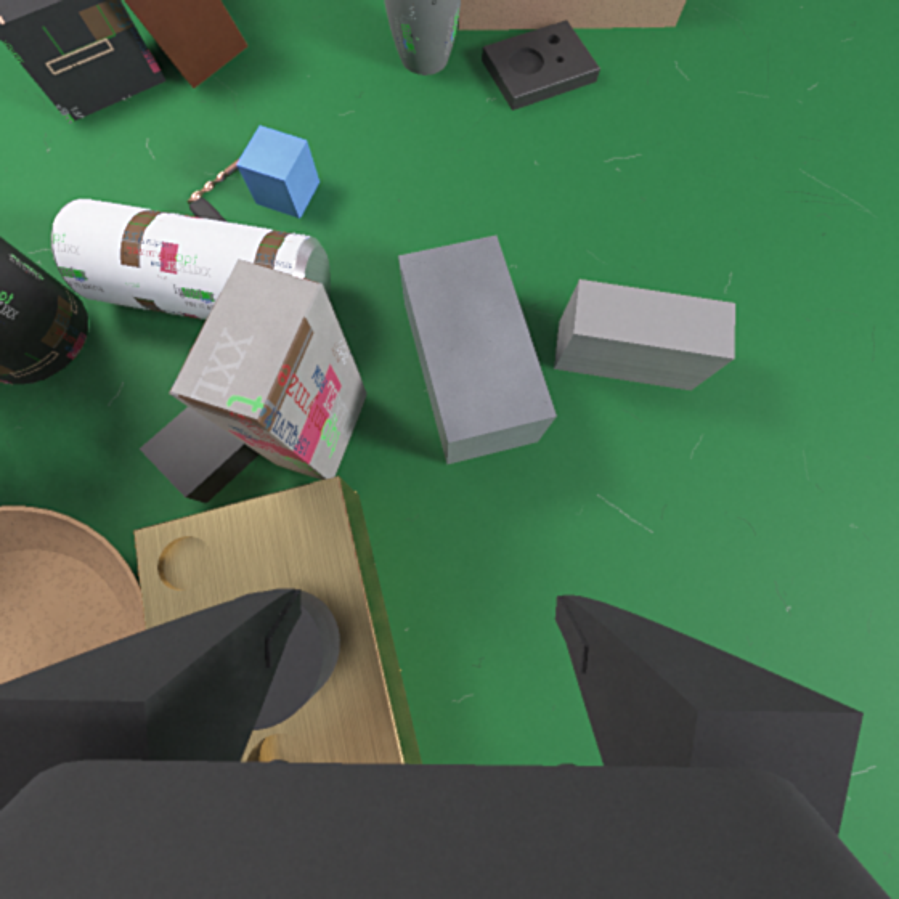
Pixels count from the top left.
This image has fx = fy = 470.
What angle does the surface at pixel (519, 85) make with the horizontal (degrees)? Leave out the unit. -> 1
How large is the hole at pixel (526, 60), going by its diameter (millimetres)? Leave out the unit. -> 25
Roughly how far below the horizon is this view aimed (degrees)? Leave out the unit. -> 75
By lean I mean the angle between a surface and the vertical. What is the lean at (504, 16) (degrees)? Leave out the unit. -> 0
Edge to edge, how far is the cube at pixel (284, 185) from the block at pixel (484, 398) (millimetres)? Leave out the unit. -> 93
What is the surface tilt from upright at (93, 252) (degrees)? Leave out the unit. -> 58
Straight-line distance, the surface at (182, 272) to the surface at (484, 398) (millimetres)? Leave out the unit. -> 167
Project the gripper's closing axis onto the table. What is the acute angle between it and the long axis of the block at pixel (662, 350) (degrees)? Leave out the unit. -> 8
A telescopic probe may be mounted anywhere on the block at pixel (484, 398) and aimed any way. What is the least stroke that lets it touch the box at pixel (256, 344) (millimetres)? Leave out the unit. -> 35
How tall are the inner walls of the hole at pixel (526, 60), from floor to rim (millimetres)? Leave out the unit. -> 3
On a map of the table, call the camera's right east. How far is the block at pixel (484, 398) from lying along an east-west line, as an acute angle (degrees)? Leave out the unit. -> 75
